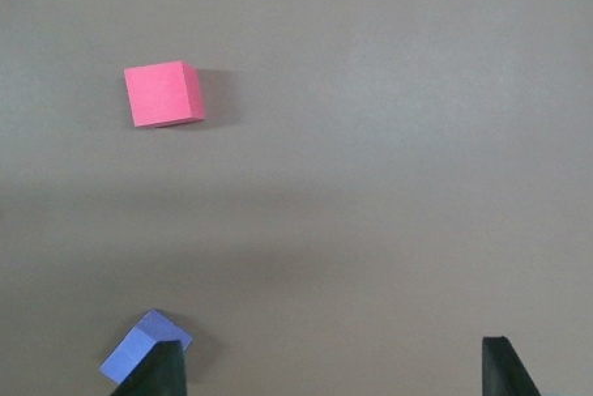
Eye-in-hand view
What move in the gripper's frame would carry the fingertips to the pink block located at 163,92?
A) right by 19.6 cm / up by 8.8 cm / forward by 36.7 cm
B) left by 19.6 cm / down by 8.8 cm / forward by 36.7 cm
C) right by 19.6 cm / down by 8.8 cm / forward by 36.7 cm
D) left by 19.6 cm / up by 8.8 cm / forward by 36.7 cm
D
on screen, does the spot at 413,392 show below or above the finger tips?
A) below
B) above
A
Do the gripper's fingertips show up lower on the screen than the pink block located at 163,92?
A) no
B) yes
B
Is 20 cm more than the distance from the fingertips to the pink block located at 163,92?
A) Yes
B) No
B
